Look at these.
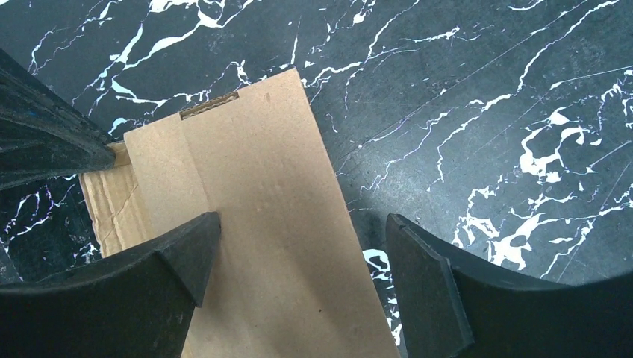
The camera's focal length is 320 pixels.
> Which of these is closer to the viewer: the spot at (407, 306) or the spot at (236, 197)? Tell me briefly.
The spot at (407, 306), I think.
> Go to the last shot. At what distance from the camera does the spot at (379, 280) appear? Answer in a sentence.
It's roughly 0.192 metres from the lens.
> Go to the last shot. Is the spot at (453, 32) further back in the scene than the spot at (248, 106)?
yep
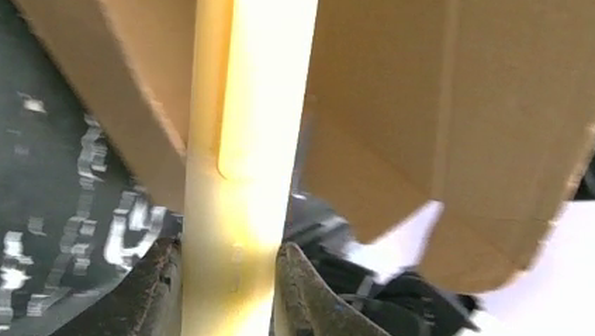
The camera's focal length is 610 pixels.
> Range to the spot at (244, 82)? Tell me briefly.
0.120 metres or so.
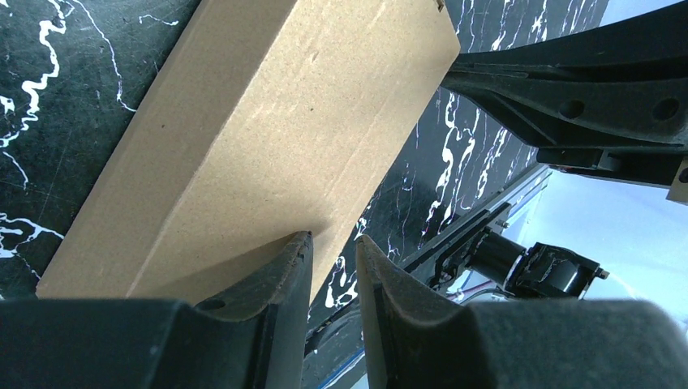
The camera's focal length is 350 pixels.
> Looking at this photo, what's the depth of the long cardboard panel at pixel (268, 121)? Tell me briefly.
0.108 metres from the camera.
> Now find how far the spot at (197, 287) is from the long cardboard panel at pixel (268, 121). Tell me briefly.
Roughly 0.061 metres in a straight line.
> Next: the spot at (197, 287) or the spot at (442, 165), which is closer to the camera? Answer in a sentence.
The nearer one is the spot at (197, 287).
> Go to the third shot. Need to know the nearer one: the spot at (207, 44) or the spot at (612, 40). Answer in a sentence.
That would be the spot at (207, 44).
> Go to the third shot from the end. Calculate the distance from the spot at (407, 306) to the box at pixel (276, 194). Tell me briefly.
Looks like 0.072 metres.
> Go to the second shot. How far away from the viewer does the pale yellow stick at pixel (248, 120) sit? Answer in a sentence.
Its depth is about 0.123 metres.
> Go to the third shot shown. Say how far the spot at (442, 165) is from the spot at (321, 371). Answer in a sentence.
I'd say 0.230 metres.
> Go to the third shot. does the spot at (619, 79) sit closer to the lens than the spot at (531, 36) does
yep
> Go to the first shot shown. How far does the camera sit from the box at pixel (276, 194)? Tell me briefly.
Looks like 0.148 metres.
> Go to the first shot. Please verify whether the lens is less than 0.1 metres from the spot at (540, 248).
nope
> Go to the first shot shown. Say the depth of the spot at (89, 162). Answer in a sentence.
Its depth is about 0.155 metres.
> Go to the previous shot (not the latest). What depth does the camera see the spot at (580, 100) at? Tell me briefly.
Estimated at 0.181 metres.
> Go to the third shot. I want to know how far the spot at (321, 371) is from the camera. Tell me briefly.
About 0.341 metres.
